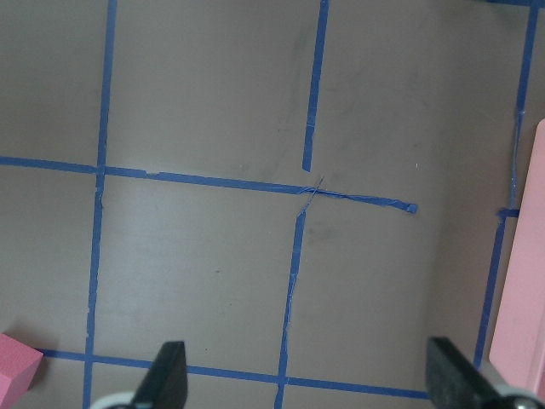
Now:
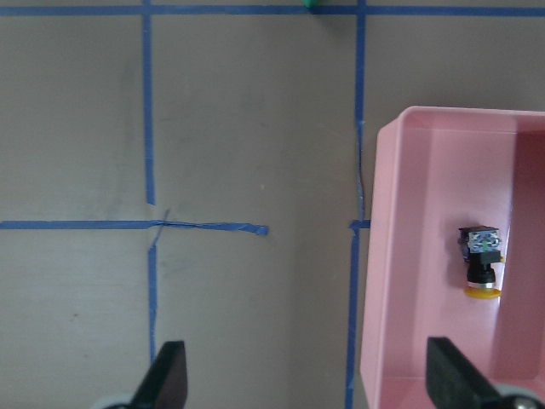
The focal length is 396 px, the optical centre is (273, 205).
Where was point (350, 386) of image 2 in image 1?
hidden
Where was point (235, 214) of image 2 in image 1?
[386, 189]
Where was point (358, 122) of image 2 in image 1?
[518, 111]
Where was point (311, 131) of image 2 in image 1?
[472, 116]
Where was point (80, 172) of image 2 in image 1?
[243, 133]
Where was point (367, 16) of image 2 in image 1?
[540, 9]
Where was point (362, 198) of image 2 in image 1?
[513, 186]
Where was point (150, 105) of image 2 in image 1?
[319, 75]
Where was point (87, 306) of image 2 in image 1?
[230, 263]
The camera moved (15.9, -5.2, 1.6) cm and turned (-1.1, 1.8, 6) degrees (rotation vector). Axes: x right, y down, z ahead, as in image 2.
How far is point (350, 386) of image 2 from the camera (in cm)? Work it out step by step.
Same point in image 1: hidden, so can't triangulate
Estimated depth ≈ 47.9 cm
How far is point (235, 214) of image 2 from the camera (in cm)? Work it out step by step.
Same point in image 1: (386, 189)
Lens distortion: small
Without the rotation = (386, 189) rotated by (1.1, -1.8, -6) degrees = (370, 171)
Disparity in x = 370 − 235 = 135 px
Pixels from centre = 370 − 273 = 97 px
Depth = (focal length × move right − pixels from centre × move ahead) / disparity = (396 × 15.9 − 97 × 1.6) / 135 = (6296.4 − 155.2) / 135 = 6141.2 / 135 = 45.5 cm
